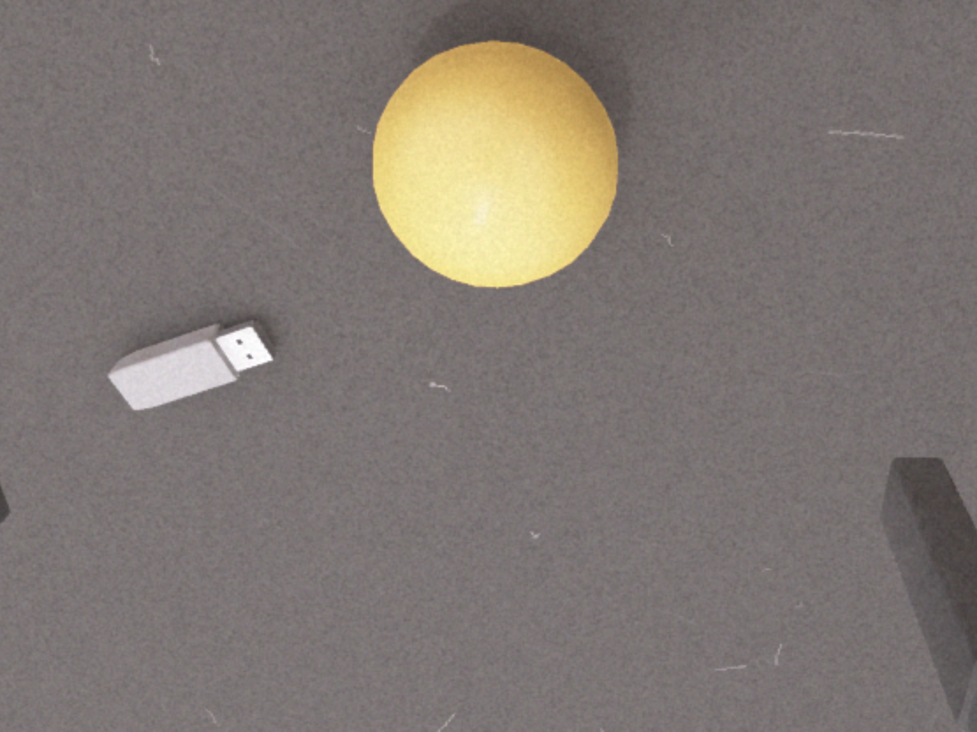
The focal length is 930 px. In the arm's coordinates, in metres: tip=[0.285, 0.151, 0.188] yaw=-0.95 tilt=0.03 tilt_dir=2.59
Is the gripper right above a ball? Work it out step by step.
Ball: at (495, 164)
Going straight down, the gripper lands at: (521, 176)
Offset right in the picture ≈ -0.005 m
Offset up in the picture ≈ 0.003 m
Picture right, in the arm's axes = (cos(yaw), sin(yaw)) = (cos(-0.95), sin(-0.95)) = (0.582, -0.813)
Picture up, in the arm's axes = (-sin(yaw), cos(yaw)) = (0.813, 0.582)
Move = offset right × picture right + offset up × picture up = -0.005 × (0.582, -0.813) + 0.003 × (0.813, 0.582) = (0.000, 0.006) m
New position = tip + move = (0.285, 0.151) + (0.000, 0.006) = (0.285, 0.157) m
Distance to move = √(0.000² + 0.006²) = 0.006 m
Lined up (within 0.02 m)? 0.006 < 0.02, so yes
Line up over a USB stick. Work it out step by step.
USB stick: at (190, 363)
Going straight down, the gripper lands at: (521, 176)
Offset right in the picture ≈ -0.100 m
Offset up in the picture ≈ -0.078 m
Picture right, in the arm's axes = (cos(yaw), sin(yaw)) = (cos(-0.95), sin(-0.95)) = (0.582, -0.813)
Picture up, in the arm's axes = (-sin(yaw), cos(yaw)) = (0.813, 0.582)
Move = offset right × picture right + offset up × picture up = -0.100 × (0.582, -0.813) + (-0.078) × (0.813, 0.582) = (-0.122, 0.036) m
New position = tip + move = (0.285, 0.151) + (-0.122, 0.036) = (0.163, 0.187) m
Distance to move = √((-0.122)² + 0.036²) = 0.127 m
Lined up before moving (within 0.02 m)? 0.127 ≥ 0.02, so no
